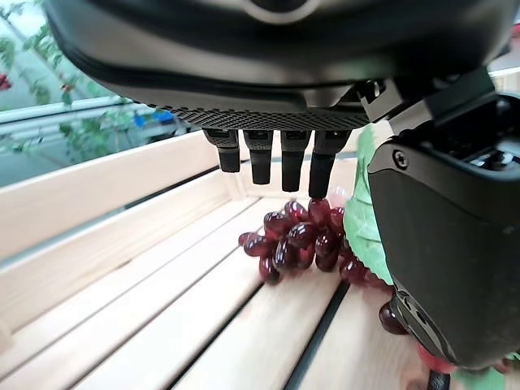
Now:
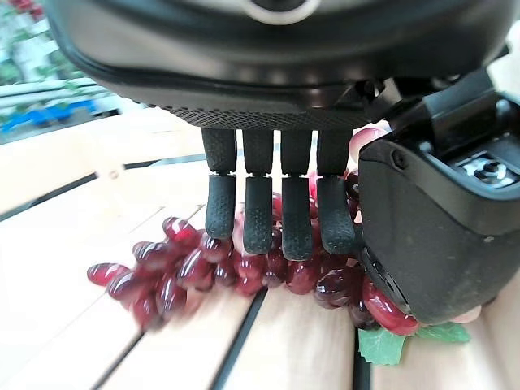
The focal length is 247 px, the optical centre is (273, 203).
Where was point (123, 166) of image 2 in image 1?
hidden
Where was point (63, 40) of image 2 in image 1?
on the gripper
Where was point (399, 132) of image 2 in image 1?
on the gripper
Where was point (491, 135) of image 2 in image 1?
on the gripper
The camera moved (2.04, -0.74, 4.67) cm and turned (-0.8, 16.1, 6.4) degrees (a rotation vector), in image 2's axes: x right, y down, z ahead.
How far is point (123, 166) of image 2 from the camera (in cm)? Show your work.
In image 1: hidden, so can't triangulate
Depth by eye ~ 35.6 cm
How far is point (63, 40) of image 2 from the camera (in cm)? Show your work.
In image 1: it moves with the camera, so can't triangulate
Depth by eye ~ 4.9 cm
